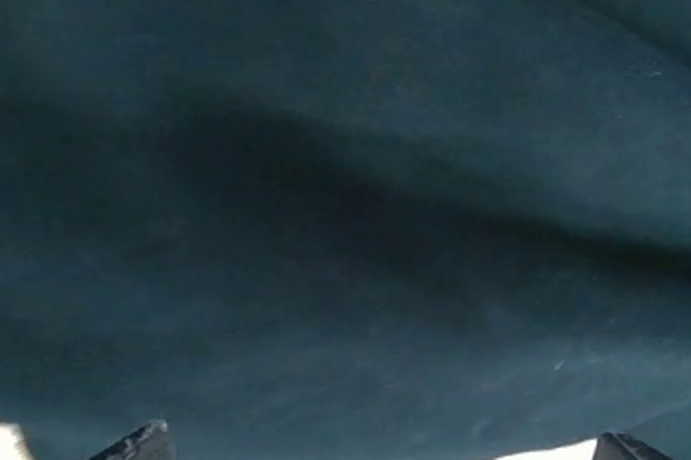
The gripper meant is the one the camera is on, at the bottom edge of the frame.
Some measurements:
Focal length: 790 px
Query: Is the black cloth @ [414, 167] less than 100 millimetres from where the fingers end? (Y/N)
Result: Y
